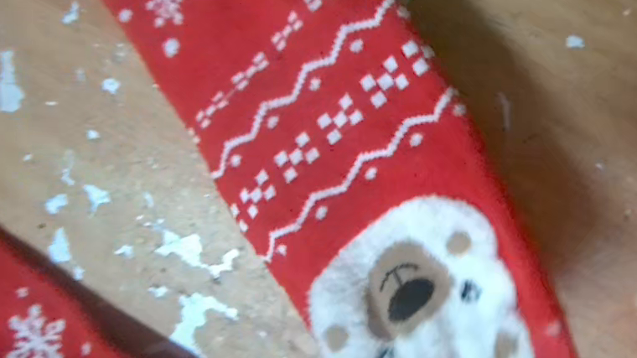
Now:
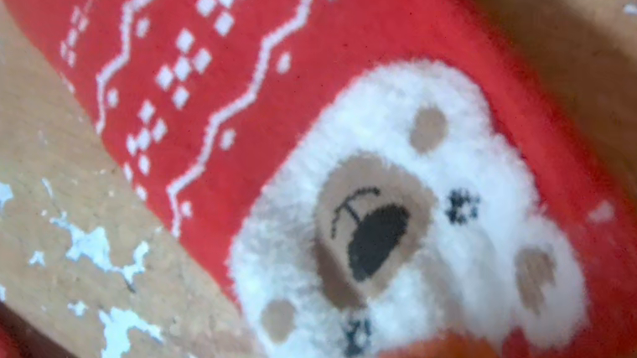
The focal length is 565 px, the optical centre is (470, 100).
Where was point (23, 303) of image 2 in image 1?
[101, 283]
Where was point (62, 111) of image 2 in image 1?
[176, 147]
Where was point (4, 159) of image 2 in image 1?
[106, 172]
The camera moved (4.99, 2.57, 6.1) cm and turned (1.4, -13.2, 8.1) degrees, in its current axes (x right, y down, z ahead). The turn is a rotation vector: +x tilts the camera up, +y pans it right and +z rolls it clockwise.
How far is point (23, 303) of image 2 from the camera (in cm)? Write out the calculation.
Same point in image 1: (101, 283)
Lens distortion: small, but non-square pixels can throw off triangulation
Estimated depth ≈ 14.8 cm
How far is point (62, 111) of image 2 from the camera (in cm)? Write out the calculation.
Same point in image 1: (176, 147)
Lens distortion: small
Corrected for the turn = (176, 147) rotated by (-1.4, 13.2, -8.1) degrees = (335, 185)
Disparity in x = 335 − 62 = 273 px
Pixels from centre = 335 − 470 = -135 px
Depth = (focal length × move right − pixels from centre × move ahead) ÷ disparity = (565 × 4.99 − (-135) × 6.1) ÷ 273 = (2819.35 − (-823.5)) ÷ 273 = 3642.85 ÷ 273 = 13.3 cm
